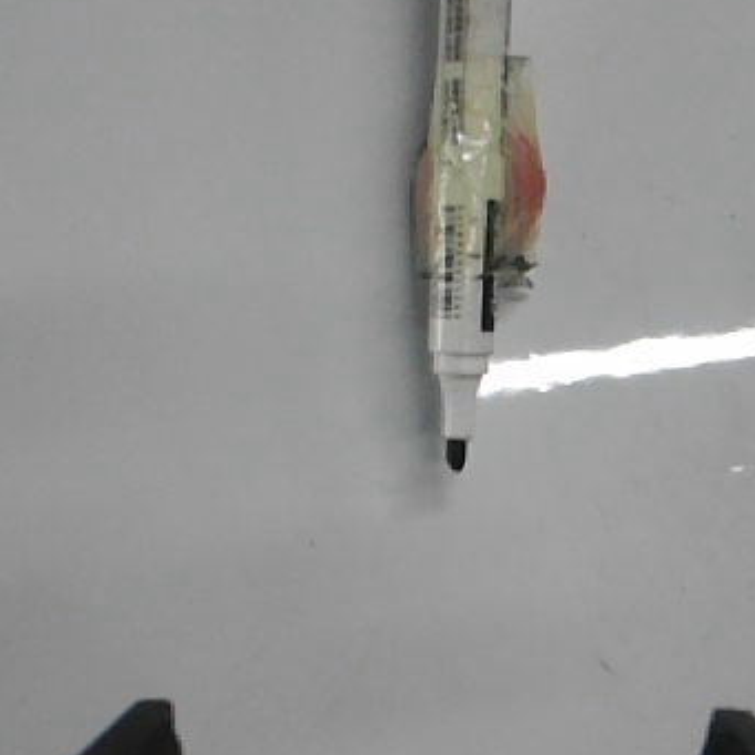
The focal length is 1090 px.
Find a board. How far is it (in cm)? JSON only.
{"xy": [65, 317], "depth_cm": 25.2}
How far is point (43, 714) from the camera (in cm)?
25.8
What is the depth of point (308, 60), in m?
0.25
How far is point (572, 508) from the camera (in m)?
0.26
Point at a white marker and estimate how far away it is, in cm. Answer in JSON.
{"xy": [470, 187], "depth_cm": 23.0}
